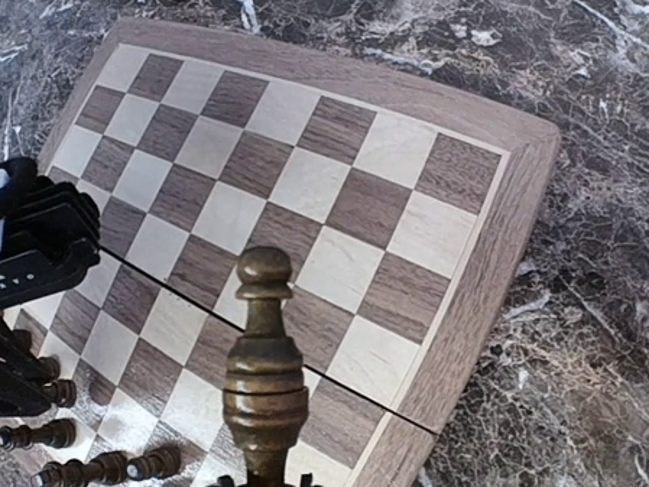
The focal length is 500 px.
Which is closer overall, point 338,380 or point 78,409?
point 338,380

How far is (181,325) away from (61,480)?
9.3cm

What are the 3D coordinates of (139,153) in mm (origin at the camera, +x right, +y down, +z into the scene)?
(-103, -51, 261)

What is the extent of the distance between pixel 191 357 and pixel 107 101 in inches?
6.68

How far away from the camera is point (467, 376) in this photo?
190mm

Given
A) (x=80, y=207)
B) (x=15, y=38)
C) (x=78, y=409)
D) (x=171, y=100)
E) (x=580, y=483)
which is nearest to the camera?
(x=80, y=207)

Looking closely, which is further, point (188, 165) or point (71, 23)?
point (71, 23)

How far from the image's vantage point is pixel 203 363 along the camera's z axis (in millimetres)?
220

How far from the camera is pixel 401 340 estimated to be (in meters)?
0.200

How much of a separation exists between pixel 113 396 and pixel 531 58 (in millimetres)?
282

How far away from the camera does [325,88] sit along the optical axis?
0.783ft

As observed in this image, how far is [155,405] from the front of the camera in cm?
22.2

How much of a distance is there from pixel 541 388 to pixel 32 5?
1.682 ft

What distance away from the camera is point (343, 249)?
0.709 feet

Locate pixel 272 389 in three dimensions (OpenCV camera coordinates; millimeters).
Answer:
(-9, 26, 86)

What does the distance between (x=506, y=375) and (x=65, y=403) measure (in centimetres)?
21.7

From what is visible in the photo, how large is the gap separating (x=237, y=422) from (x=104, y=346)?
7.19 inches

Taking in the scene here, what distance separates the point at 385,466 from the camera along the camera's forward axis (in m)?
0.188

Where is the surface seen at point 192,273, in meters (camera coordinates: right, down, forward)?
(-0.063, 0.015, 0.233)

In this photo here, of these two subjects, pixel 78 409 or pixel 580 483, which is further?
pixel 78 409

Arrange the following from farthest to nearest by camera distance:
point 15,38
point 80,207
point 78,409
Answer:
1. point 15,38
2. point 78,409
3. point 80,207

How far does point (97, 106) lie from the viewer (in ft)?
0.921

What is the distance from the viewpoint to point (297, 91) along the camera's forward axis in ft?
0.797
